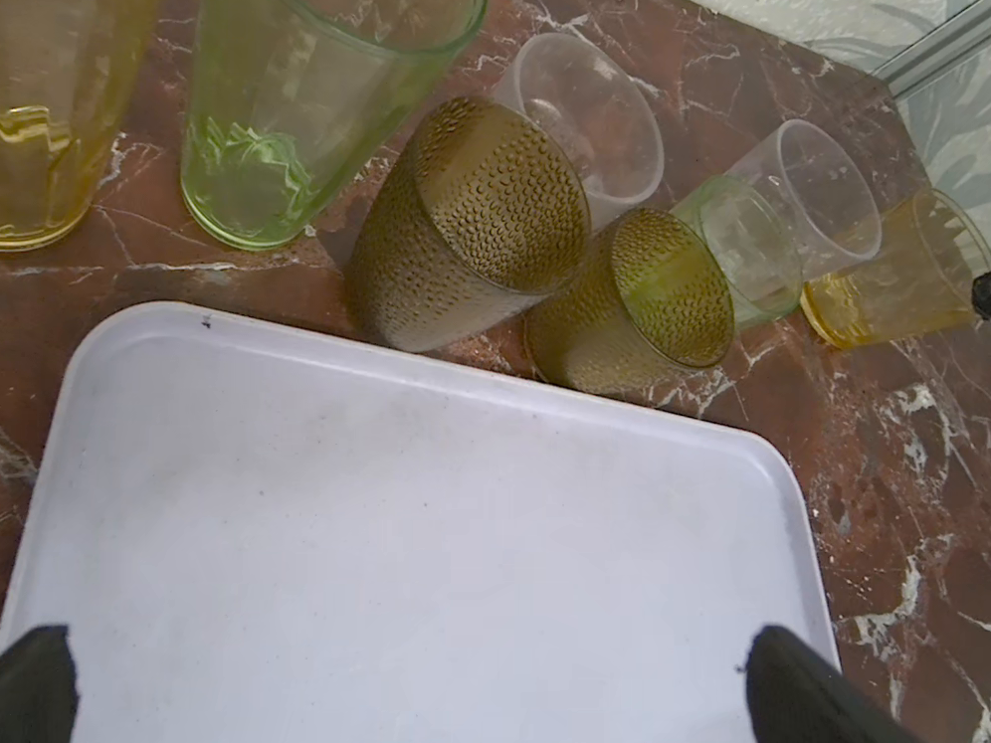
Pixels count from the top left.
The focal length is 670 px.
gap between jaw tips and the tray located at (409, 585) in inches?
Straight-line range from the fingertips to the tray: 7.2 inches.
